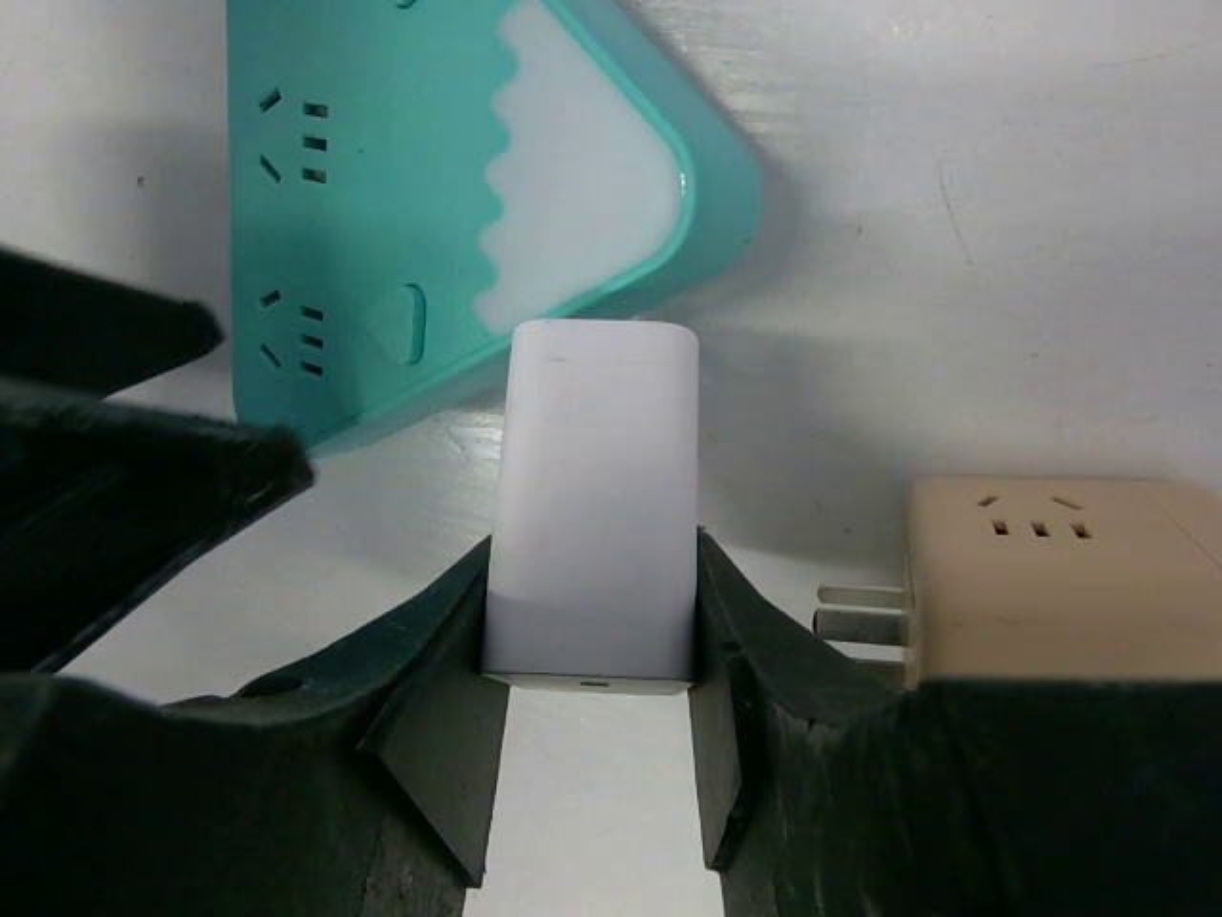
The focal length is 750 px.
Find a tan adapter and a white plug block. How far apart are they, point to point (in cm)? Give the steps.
Tan adapter: at (1041, 577), depth ~ 11.6 cm
White plug block: at (592, 577), depth ~ 10.7 cm
Gap across the image ~ 6.9 cm
Depth gap = 11.6 - 10.7 = 0.9 cm
Straight-line distance = sqrt(gap across the image**2 + depth gap**2) = sqrt(6.9**2 + 0.9**2) = 7.0 cm
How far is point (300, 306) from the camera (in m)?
0.163
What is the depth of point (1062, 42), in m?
0.139
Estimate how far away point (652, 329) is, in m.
0.118
